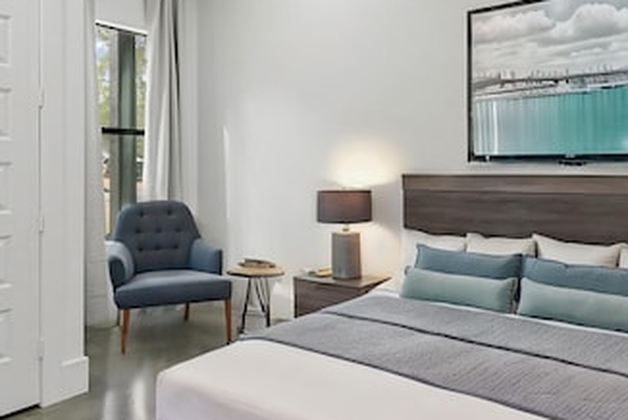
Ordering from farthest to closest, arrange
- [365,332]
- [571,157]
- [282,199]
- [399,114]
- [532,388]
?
[282,199] → [399,114] → [571,157] → [365,332] → [532,388]

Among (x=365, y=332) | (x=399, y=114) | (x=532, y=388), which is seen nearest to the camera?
(x=532, y=388)

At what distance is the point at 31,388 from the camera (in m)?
3.46

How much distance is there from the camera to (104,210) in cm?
511

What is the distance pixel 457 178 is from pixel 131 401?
239cm

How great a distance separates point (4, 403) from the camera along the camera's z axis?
11.0 feet

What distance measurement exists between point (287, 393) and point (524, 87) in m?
2.36

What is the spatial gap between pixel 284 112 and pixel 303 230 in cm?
102

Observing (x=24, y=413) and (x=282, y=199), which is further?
(x=282, y=199)

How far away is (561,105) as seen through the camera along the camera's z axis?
10.5 feet

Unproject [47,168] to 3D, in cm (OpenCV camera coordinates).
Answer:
(-150, -25, 342)

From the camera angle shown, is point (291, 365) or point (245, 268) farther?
point (245, 268)

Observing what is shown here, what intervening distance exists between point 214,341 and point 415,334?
2.37 metres

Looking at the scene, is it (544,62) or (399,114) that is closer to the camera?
(544,62)

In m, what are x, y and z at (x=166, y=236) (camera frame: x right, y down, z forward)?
(-1.24, 0.21, 5.10)

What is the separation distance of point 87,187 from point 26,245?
150 cm

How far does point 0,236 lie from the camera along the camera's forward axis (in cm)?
328

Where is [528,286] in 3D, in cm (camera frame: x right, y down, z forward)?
(108, 38, 282)

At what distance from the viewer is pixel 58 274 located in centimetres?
352

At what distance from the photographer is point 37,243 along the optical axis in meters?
3.43

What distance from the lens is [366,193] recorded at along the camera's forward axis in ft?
13.5

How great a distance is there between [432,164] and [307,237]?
1.38m

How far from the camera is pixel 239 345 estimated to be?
8.23 feet
